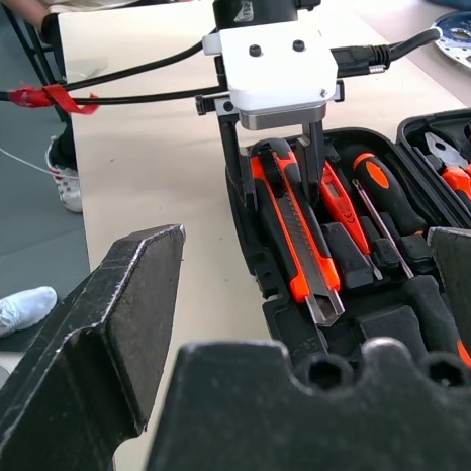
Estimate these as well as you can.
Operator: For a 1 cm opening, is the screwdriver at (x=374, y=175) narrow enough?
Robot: Nope
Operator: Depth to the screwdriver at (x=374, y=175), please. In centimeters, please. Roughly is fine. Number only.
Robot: 29
